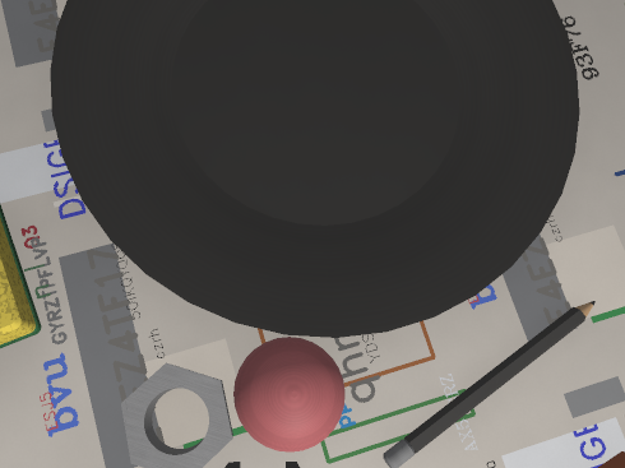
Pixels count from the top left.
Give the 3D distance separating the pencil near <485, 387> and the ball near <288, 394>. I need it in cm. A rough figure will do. 9
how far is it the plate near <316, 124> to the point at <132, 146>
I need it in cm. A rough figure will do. 8
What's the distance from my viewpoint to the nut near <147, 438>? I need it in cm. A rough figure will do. 21
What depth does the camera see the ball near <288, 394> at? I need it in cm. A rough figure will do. 20
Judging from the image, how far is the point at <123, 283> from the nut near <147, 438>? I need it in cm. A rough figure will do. 7
